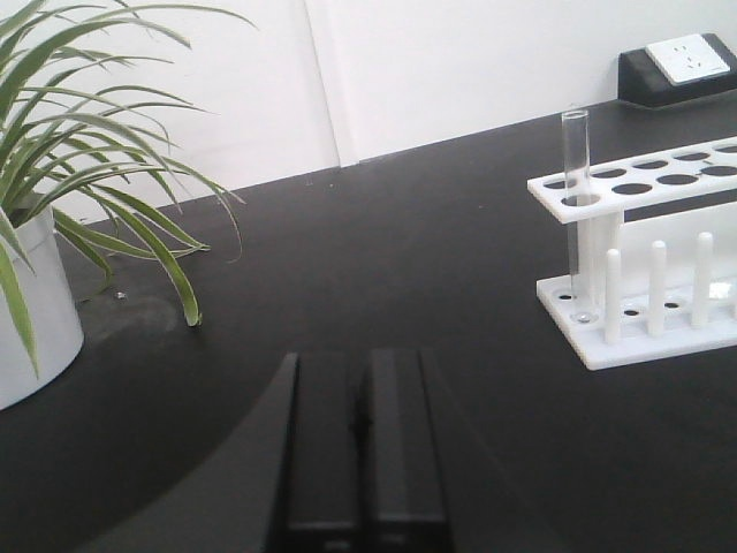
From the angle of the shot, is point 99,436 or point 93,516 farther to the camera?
point 99,436

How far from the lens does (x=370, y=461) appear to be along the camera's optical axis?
0.271 feet

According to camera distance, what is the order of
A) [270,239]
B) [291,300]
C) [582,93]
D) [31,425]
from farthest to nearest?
[582,93] → [270,239] → [291,300] → [31,425]

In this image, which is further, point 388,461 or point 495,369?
point 495,369

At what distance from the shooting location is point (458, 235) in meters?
0.568

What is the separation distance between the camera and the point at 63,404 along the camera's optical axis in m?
0.432

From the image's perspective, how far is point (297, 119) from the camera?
82.6 centimetres

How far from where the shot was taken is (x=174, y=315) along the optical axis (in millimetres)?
529

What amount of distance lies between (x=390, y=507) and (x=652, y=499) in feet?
0.834

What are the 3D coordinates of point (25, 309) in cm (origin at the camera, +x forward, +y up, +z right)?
(31.8, -3.2, -18.5)

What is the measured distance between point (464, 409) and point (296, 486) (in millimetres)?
285

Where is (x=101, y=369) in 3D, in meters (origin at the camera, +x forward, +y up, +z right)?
(0.469, -0.097, -0.211)

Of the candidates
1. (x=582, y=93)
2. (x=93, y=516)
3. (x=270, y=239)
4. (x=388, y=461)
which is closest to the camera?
(x=388, y=461)

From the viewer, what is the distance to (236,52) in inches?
30.56

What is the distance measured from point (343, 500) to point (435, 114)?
32.54 inches

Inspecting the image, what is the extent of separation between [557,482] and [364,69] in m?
0.653

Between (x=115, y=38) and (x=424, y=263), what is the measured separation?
524 mm

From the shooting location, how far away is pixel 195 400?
0.408 m

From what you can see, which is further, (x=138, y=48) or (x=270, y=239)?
(x=138, y=48)

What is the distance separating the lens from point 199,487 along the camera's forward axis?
7.4 cm

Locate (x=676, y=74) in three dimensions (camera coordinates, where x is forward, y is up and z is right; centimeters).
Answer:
(81.3, 25.2, 45.2)

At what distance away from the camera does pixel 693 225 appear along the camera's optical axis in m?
0.360
